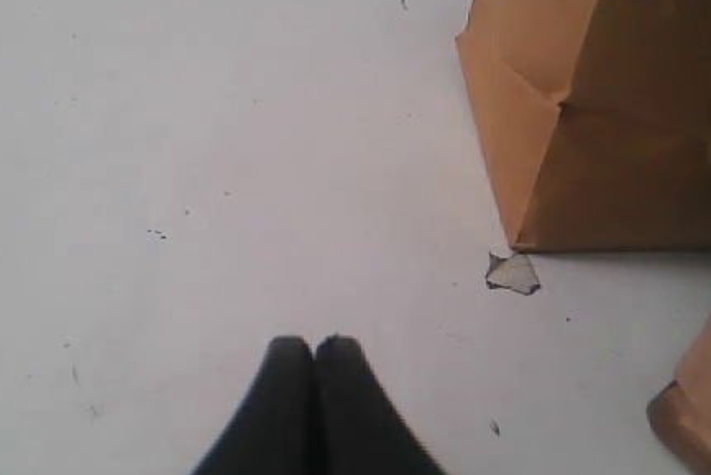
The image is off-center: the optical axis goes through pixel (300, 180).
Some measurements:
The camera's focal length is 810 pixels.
1. What are the coordinates, in cm, of the small torn scrap in a camera-centered frame with axes x right, y down, z forward?
(8.2, 3.7, 31.3)
